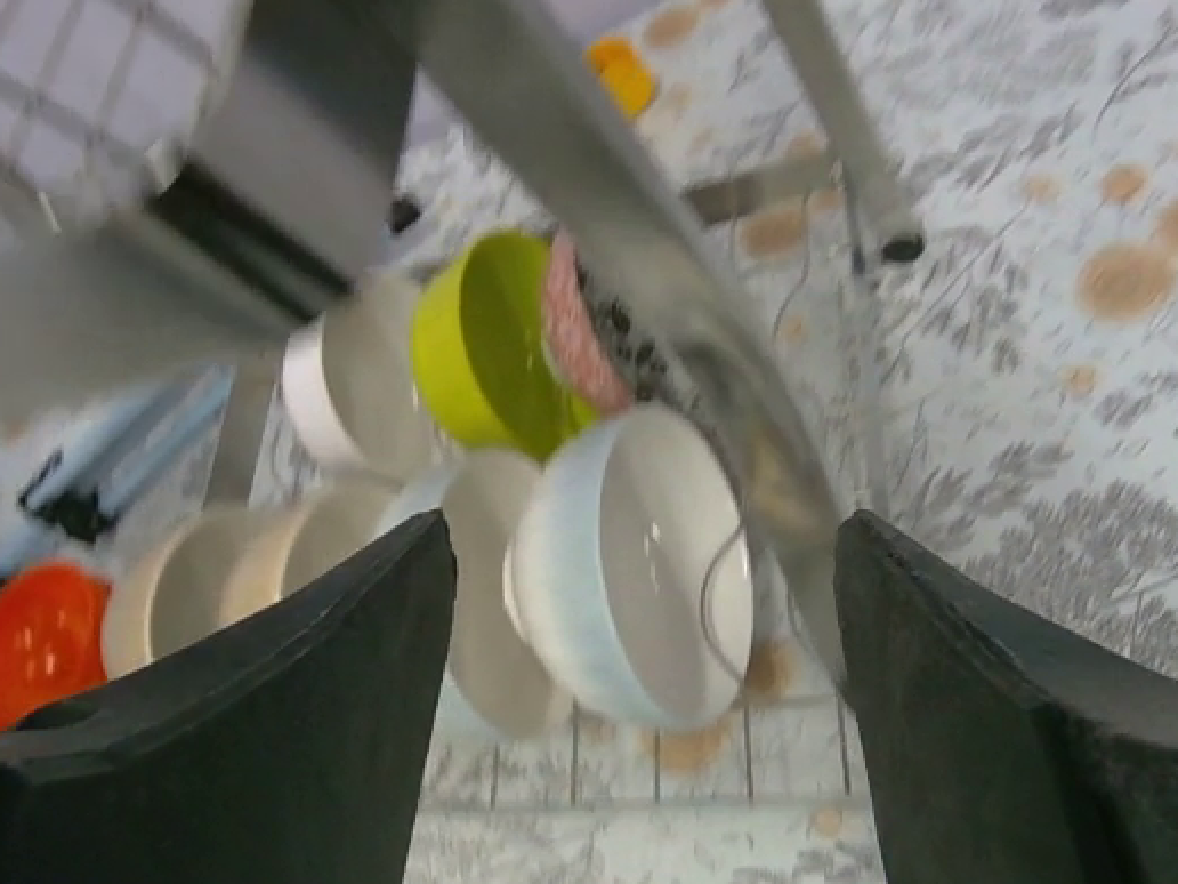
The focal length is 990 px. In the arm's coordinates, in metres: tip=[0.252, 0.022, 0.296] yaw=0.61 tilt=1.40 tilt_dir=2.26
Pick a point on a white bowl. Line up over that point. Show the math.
White bowl: pixel (626, 533)
Going straight down, the gripper lands at: (970, 795)
Offset right in the picture ≈ -0.085 m
Offset up in the picture ≈ 0.077 m
Picture right, in the arm's axes = (cos(yaw), sin(yaw)) = (cos(0.61), sin(0.61)) = (0.820, 0.573)
Picture up, in the arm's axes = (-sin(yaw), cos(yaw)) = (-0.573, 0.820)
Move = offset right × picture right + offset up × picture up = -0.085 × (0.820, 0.573) + 0.077 × (-0.573, 0.820) = (-0.114, 0.014) m
Target = tip + move = (0.252, 0.022) + (-0.114, 0.014) = (0.138, 0.036) m
Distance to move = √((-0.114)² + 0.014²) = 0.115 m
Lined up already (within 0.02 m)? 0.115 ≥ 0.02, so no
